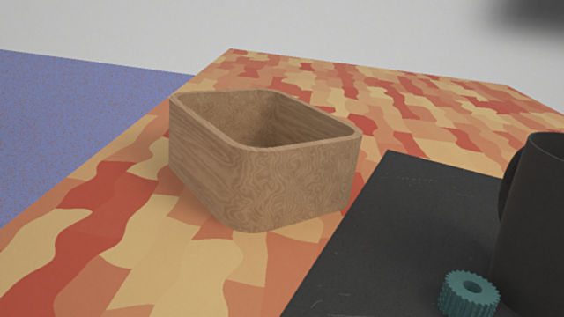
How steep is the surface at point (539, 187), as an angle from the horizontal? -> around 88 deg
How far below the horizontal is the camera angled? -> around 23 deg
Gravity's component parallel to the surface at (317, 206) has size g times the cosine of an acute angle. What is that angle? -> around 0 deg
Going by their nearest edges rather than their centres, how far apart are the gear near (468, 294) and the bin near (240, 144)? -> around 12.7 cm
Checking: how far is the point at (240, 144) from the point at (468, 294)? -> around 19.8 cm
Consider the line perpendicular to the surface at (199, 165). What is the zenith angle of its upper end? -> around 90 deg
